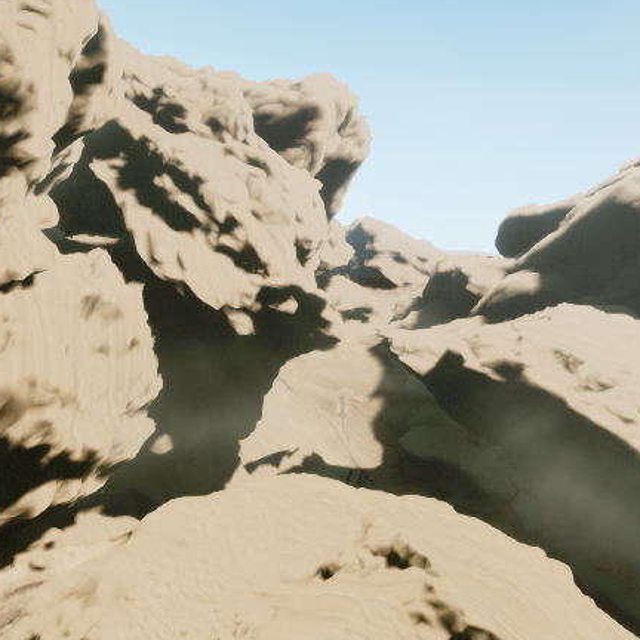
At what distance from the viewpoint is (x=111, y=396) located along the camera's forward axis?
37.7m

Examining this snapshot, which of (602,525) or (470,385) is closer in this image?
(602,525)

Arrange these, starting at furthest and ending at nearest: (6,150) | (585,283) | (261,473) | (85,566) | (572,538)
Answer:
(585,283)
(261,473)
(572,538)
(6,150)
(85,566)

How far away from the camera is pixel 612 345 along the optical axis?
50.6 m

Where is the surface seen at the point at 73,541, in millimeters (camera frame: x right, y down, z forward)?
(-17706, 15660, 37126)

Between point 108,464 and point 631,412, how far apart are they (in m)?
42.9

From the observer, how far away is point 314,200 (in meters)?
60.7

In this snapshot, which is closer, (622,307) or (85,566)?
(85,566)

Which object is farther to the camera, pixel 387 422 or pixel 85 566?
pixel 387 422

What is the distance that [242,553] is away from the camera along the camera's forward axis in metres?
25.1

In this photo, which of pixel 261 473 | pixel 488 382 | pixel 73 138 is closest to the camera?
pixel 73 138

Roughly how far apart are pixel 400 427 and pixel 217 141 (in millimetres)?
45492

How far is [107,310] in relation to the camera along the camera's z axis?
36117 millimetres

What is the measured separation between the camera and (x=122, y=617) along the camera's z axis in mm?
21479

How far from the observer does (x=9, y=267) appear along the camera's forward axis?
28.9 meters

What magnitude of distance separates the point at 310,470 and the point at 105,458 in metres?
26.6

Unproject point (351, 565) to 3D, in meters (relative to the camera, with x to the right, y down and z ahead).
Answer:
(1.36, 9.90, 20.76)

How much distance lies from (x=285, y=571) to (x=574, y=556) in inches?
1109

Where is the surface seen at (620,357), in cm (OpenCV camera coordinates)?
(3054, 365, 4774)

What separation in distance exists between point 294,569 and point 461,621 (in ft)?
31.1

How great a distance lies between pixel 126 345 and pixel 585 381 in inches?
1605

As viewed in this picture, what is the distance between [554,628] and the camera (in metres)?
17.8

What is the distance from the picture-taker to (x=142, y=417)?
1620 inches
